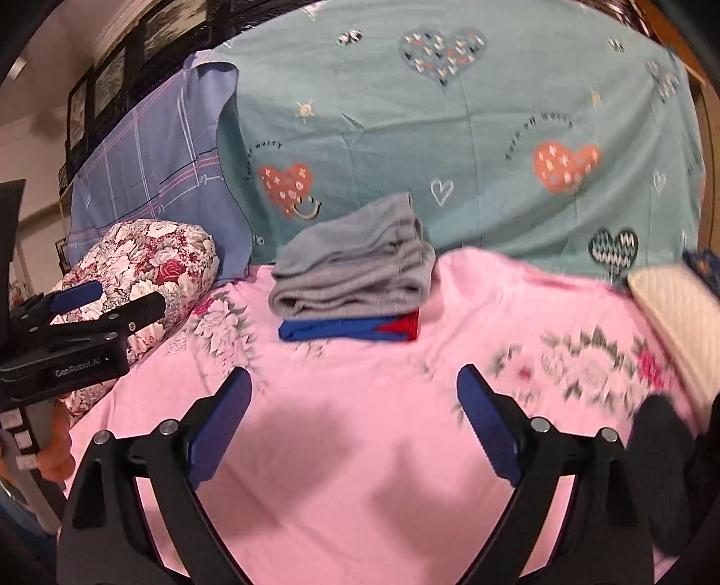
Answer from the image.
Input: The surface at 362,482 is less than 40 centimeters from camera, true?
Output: Yes
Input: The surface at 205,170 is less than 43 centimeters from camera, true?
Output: No
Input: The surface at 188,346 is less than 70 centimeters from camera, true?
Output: Yes
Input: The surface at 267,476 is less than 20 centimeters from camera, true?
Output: No
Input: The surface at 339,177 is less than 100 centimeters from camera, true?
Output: Yes
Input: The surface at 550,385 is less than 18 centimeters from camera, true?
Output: No
